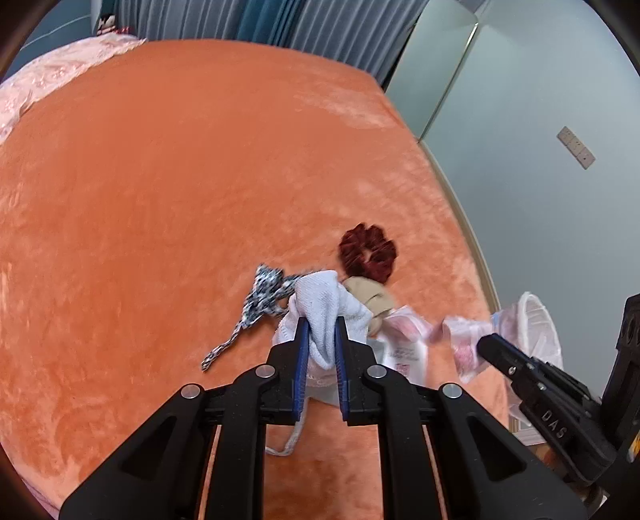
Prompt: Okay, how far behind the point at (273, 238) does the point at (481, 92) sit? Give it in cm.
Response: 85.8cm.

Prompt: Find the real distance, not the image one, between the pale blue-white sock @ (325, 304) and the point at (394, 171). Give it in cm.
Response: 43.2cm.

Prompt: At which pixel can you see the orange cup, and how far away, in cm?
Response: Orange cup not found.

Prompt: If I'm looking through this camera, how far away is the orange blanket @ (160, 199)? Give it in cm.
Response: 26.1cm.

